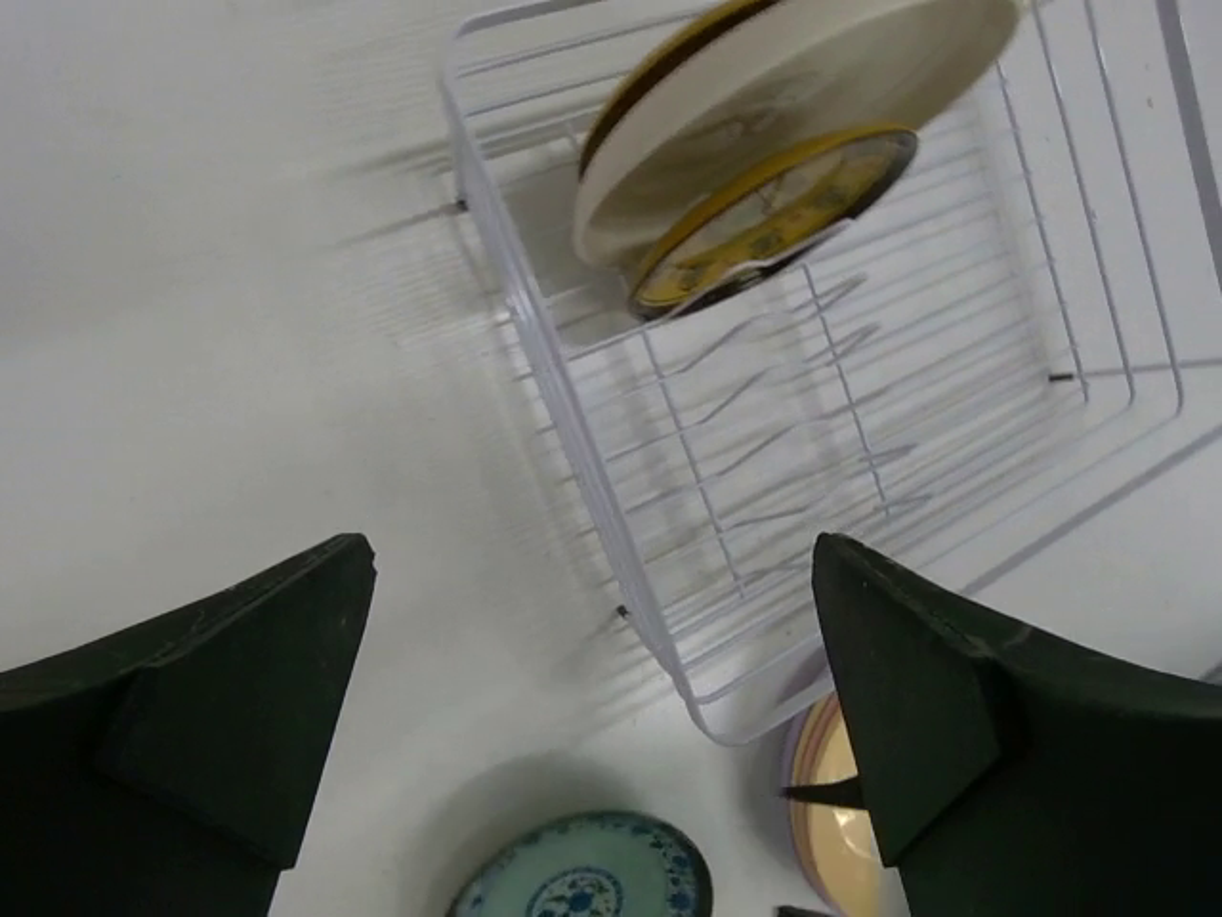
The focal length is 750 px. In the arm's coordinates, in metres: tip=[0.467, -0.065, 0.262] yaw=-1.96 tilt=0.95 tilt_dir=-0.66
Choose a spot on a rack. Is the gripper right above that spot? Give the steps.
Rack: at (930, 392)
Spot straight below the gripper: (436, 507)
Gap right in the picture ≈ 0.318 m
Gap up in the picture ≈ 0.068 m
Picture right, in the arm's axes = (cos(yaw), sin(yaw)) = (cos(-1.96), sin(-1.96)) = (-0.379, -0.925)
Picture up, in the arm's axes = (-sin(yaw), cos(yaw)) = (0.925, -0.379)
Move = gap right * picture right + gap up * picture up = 0.318 * (-0.379, -0.925) + 0.068 * (0.925, -0.379) = (-0.058, -0.320) m
New position = tip + move = (0.467, -0.065) + (-0.058, -0.320) = (0.409, -0.385) m
Length of the move = sqrt((-0.058)^2 + (-0.320)^2) = 0.325 m
Lined up (within 0.02 m)? 0.325 >= 0.02, so no
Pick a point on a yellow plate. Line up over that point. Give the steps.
Yellow plate: at (757, 224)
Spot straight below the gripper: (436, 507)
Gap right in the picture ≈ 0.123 m
Gap up in the picture ≈ 0.123 m
Picture right, in the arm's axes = (cos(yaw), sin(yaw)) = (cos(-1.96), sin(-1.96)) = (-0.379, -0.925)
Picture up, in the arm's axes = (-sin(yaw), cos(yaw)) = (0.925, -0.379)
Move = gap right * picture right + gap up * picture up = 0.123 * (-0.379, -0.925) + 0.123 * (0.925, -0.379) = (0.067, -0.160) m
New position = tip + move = (0.467, -0.065) + (0.067, -0.160) = (0.534, -0.225) m
Length of the move = sqrt(0.067^2 + (-0.160)^2) = 0.173 m
Lined up already (within 0.02 m)? 0.173 >= 0.02, so no
